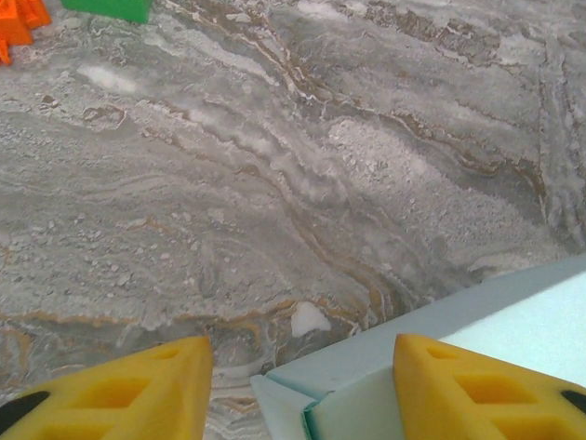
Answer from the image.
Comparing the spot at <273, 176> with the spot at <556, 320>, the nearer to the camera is the spot at <556, 320>.
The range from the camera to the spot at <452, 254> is 23.0 centimeters.
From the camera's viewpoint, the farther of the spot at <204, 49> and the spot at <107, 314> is the spot at <204, 49>.
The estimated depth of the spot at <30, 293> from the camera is 17.1 centimeters.
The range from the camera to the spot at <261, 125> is 22.7 centimeters.
